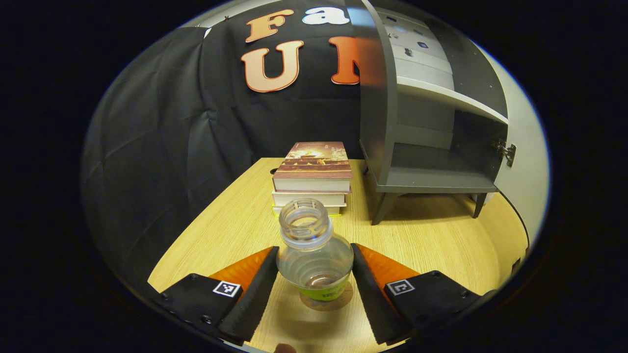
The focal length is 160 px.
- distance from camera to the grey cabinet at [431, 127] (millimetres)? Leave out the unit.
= 376
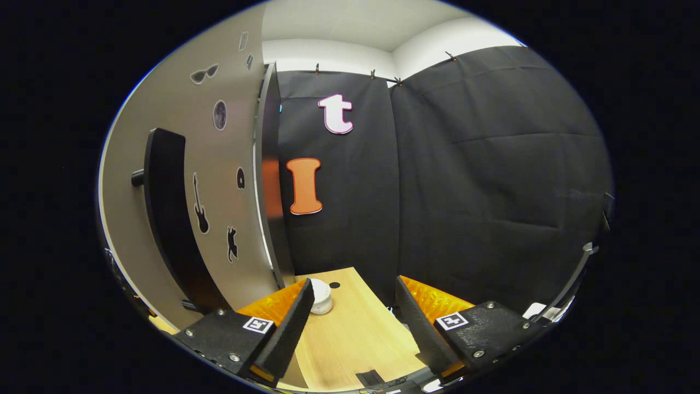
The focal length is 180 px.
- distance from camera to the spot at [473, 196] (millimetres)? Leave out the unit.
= 296
